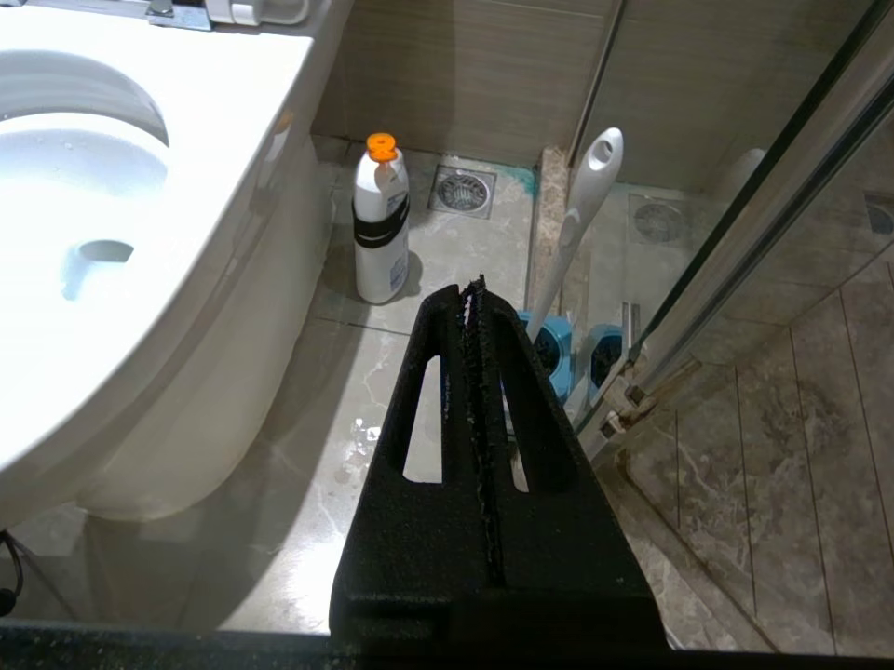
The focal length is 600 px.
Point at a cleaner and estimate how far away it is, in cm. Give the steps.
Pixel: (380, 221)
Opposite edges: (353, 218), (408, 218)
Span in pixels = 408 − 353 = 55 px
True span ≈ 6.8 cm
Depth = focal length × true span ÷ span in pixels = 600 × 6.8 ÷ 55 = 74.2 cm
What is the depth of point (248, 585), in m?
0.665
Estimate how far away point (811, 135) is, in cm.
25.5
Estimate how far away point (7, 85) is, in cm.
52.7
